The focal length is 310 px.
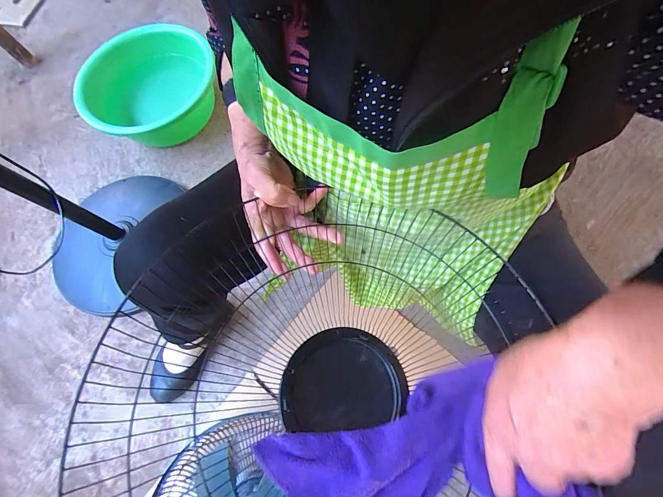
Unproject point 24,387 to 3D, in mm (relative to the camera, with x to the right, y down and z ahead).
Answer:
(-704, 318, 704)

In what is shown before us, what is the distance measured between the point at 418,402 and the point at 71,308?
855 mm

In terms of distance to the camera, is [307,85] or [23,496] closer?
[307,85]

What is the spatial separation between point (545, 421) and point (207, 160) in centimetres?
90.8

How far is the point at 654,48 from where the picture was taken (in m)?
0.14

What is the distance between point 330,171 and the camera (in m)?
0.27

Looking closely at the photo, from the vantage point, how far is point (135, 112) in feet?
2.91

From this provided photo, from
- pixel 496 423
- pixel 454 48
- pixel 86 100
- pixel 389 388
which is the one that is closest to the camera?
pixel 454 48

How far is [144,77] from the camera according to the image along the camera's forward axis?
90.7 cm

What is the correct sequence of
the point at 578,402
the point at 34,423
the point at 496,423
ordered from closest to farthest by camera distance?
the point at 578,402 → the point at 496,423 → the point at 34,423

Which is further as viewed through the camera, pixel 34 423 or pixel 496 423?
pixel 34 423

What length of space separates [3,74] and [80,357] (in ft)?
3.32

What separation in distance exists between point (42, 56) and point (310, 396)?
1.44 metres

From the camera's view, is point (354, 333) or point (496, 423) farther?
point (354, 333)

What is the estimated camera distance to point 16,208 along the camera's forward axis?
85.1 centimetres

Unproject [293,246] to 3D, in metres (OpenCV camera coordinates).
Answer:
(-0.042, -0.002, 0.342)

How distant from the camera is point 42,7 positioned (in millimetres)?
1143

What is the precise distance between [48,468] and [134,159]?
0.76 meters

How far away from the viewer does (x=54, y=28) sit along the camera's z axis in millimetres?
1104

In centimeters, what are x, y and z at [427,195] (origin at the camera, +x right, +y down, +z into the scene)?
(7.7, -4.3, 24.7)

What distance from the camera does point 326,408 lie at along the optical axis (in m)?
0.29

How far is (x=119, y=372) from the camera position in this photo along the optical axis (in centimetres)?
71.6

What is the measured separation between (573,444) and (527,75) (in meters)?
0.22
